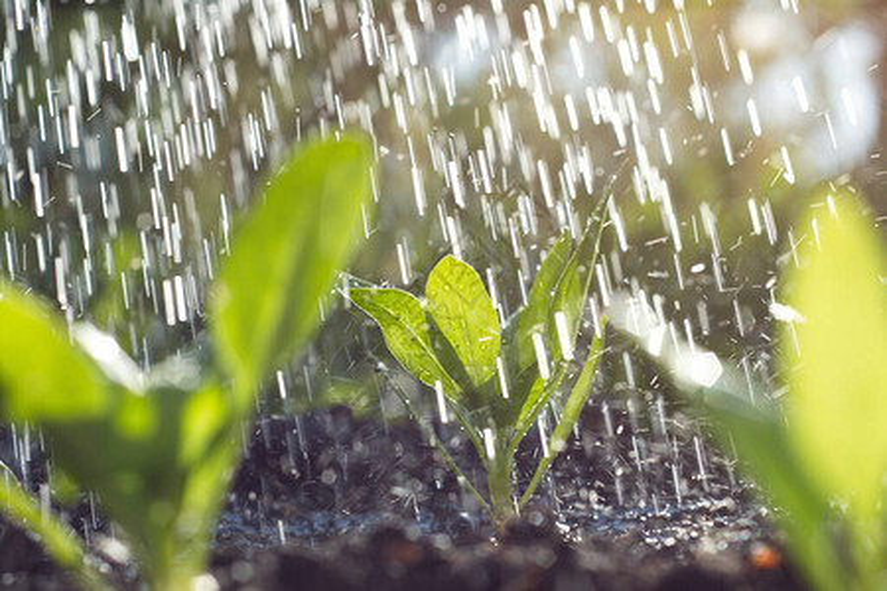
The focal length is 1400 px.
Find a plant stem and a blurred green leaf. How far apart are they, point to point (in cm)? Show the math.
Plant stem: at (566, 418), depth ≈ 39.4 cm
Blurred green leaf: at (288, 259), depth ≈ 28.4 cm
Difference in the image plane ≈ 7.9 cm
Depth difference = 39.4 - 28.4 = 11.0 cm
Total distance = √(difference in the image plane² + depth difference²) = √(7.9² + 11.0²) = 13.5 cm
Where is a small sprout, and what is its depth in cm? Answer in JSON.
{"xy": [495, 357], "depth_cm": 39.4}
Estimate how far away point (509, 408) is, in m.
0.400
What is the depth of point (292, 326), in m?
0.290
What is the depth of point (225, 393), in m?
0.292
